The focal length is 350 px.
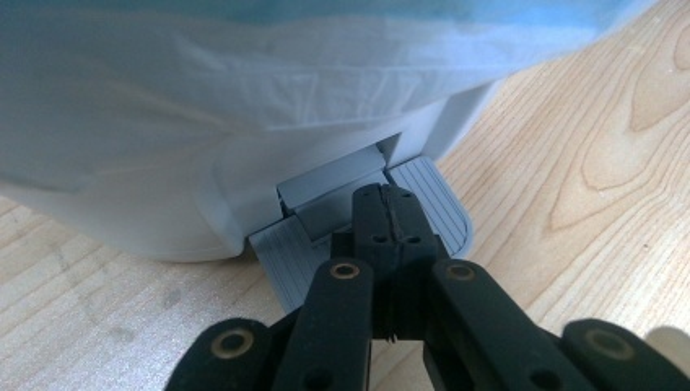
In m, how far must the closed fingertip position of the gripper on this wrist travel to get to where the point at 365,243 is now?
0.038

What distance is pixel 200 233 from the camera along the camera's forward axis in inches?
3.41

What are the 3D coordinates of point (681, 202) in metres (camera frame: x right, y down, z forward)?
(0.133, 0.003, 0.139)

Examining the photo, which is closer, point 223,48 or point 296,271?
point 223,48

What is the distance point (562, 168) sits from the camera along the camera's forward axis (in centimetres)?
14.1

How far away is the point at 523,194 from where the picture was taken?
5.28 inches

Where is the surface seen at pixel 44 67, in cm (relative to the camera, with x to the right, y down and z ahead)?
(-2.5, -1.1, 2.9)

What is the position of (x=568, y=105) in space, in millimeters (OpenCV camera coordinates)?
(99, -40, 155)

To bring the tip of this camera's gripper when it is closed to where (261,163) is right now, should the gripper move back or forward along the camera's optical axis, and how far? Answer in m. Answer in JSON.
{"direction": "back", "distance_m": 0.033}

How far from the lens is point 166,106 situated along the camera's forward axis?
0.116ft

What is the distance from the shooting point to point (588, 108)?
155mm

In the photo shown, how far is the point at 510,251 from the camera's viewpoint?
0.408ft

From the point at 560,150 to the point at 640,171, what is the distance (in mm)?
34

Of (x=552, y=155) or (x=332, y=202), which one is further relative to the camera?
(x=552, y=155)

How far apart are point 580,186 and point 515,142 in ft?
0.098

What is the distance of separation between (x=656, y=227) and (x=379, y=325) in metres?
0.126

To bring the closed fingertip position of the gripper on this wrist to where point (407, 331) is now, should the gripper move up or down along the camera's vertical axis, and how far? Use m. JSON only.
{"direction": "down", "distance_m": 0.022}

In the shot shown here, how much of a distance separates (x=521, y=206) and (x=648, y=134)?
7.6 cm

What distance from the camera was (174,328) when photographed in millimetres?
107

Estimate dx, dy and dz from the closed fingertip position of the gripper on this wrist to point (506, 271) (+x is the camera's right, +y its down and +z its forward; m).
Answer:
(0.046, 0.019, 0.008)

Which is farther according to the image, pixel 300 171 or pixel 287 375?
pixel 300 171

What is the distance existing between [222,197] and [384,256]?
0.040 meters

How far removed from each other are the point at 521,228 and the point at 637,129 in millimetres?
80

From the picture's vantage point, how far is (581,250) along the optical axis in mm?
127

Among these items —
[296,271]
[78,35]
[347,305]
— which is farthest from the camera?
[296,271]

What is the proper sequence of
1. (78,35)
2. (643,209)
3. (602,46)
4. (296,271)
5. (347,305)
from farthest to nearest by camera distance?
1. (602,46)
2. (643,209)
3. (296,271)
4. (347,305)
5. (78,35)

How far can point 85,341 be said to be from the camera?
104mm
